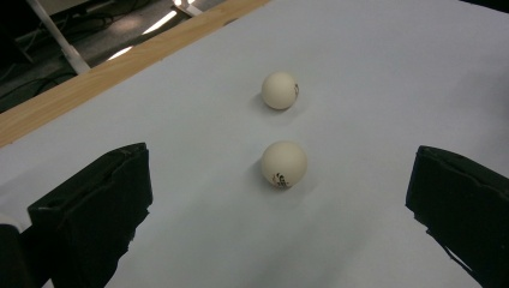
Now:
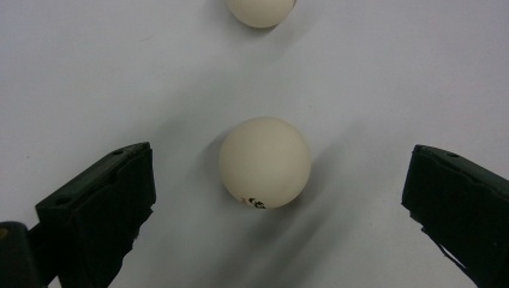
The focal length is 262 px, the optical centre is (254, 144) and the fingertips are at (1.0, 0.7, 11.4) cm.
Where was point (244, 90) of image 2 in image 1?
[270, 138]
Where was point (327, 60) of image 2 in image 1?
[317, 123]
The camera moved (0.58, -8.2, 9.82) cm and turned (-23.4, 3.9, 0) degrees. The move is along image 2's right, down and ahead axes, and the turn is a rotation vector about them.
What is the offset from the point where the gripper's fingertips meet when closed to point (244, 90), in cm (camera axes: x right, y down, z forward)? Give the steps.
Same point in image 1: (270, 138)
Lens distortion: small
With the camera's turn undone = (270, 138) rotated by (23.4, -3.9, 0) degrees = (253, 24)
Shift in y = 24 - 90 = -66 px
Pixels from centre = 24 - 144 = -120 px
Depth = (focal length * move down - pixels from centre * move ahead) / shift = (262 * (-8.2) - (-120) * 9.82) / (-66) = (-2148.4 - (-1178.4)) / (-66) = -970 / (-66) = 14.7 cm
Right of the camera = (x - centre x) * depth / focal length = (244 - 254) * 14.7 / 262 = -0.6 cm
Down from the camera = (y - centre y) * depth / focal length = (90 - 144) * 14.7 / 262 = -3.0 cm
From the fingertips = (right, down, depth) - fingertips = (-0.6, -3.0, 14.7) - (1.0, 0.7, 11.4) = (-1.6, -3.7, 3.3) cm
Between the fingers? no
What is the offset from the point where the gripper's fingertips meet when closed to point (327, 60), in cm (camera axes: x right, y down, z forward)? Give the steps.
Same point in image 1: (317, 123)
Lens distortion: small
With the camera's turn undone = (317, 123) rotated by (23.4, -3.9, 0) degrees = (305, 6)
Shift in y = 6 - 60 = -54 px
Pixels from centre = 6 - 144 = -138 px
Depth = (focal length * move down - pixels from centre * move ahead) / shift = (262 * (-8.2) - (-138) * 9.82) / (-54) = (-2148.4 - (-1355.16)) / (-54) = -793.24 / (-54) = 14.7 cm
Right of the camera = (x - centre x) * depth / focal length = (327 - 254) * 14.7 / 262 = 4.1 cm
Down from the camera = (y - centre y) * depth / focal length = (60 - 144) * 14.7 / 262 = -4.7 cm
From the fingertips = (right, down, depth) - fingertips = (4.1, -4.7, 14.7) - (1.0, 0.7, 11.4) = (3.1, -5.4, 3.3) cm
Between the fingers? no
